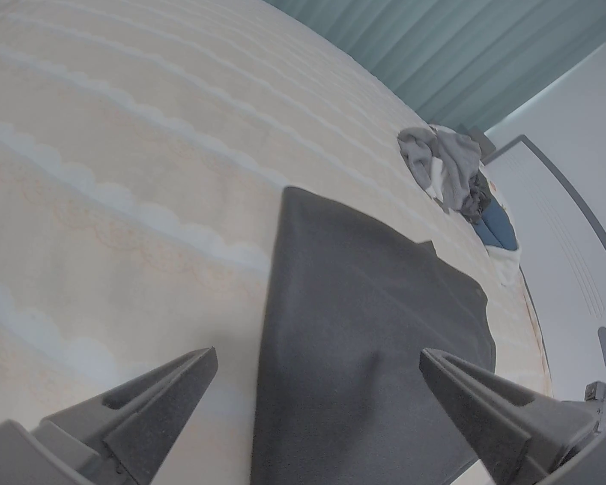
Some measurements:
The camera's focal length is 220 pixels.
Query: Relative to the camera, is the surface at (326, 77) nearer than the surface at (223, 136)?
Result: No
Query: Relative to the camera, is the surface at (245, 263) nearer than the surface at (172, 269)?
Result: No
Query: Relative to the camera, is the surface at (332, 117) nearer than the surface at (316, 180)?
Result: No
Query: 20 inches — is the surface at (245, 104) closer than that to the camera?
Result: Yes
